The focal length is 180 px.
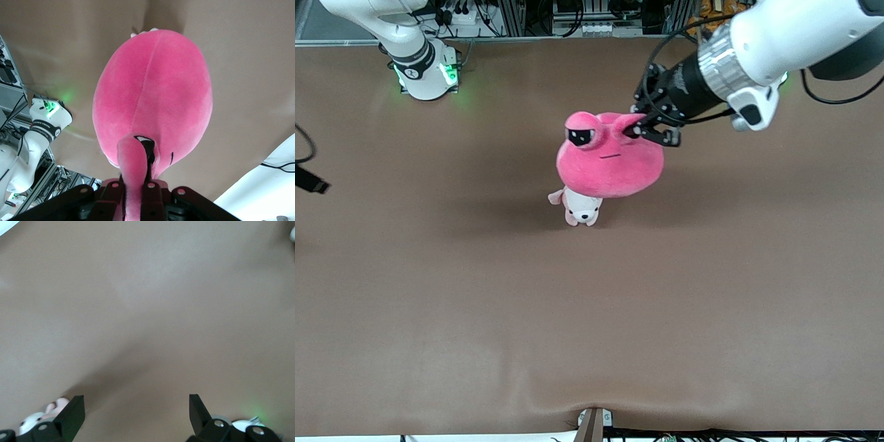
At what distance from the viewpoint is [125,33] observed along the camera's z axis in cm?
56.4

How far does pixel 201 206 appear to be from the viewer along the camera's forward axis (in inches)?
3.79

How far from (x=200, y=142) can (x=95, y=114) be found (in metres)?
0.711

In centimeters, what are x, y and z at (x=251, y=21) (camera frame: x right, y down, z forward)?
(26.9, -23.7, 46.2)

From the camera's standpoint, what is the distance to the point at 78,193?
0.108 metres

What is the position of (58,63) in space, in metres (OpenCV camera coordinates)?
(-0.360, -0.196, 0.706)

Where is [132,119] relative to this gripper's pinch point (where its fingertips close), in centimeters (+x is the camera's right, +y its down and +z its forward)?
(-0.5, -5.6, 1.0)

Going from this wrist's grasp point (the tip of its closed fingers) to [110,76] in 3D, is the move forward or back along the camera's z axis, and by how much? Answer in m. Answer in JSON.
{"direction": "forward", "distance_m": 0.027}

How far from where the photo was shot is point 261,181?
92.1cm

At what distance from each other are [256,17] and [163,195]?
52.2cm

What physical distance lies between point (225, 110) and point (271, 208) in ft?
2.797

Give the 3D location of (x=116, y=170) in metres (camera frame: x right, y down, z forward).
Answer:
(-0.220, 0.389, 1.191)

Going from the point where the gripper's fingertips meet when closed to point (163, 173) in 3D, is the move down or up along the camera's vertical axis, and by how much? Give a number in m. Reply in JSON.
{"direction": "down", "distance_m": 0.306}

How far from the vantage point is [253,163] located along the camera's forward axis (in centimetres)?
83.8

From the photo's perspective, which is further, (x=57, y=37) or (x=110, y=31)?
(x=57, y=37)

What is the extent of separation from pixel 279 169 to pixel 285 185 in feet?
0.486

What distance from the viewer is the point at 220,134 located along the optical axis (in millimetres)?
762

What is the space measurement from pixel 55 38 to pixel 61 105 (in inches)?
13.18

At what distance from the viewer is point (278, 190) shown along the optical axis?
94.1 cm

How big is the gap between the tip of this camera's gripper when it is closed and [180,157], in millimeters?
54

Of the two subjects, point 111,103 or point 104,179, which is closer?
point 111,103

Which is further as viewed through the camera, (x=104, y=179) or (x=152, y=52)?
(x=104, y=179)

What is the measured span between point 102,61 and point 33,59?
1.026ft

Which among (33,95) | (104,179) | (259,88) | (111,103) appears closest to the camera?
(111,103)

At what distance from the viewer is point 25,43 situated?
67.9 cm

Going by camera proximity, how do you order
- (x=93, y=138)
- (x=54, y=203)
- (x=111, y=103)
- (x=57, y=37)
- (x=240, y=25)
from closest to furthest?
(x=54, y=203) → (x=111, y=103) → (x=240, y=25) → (x=57, y=37) → (x=93, y=138)

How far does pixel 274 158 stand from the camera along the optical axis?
2.590ft
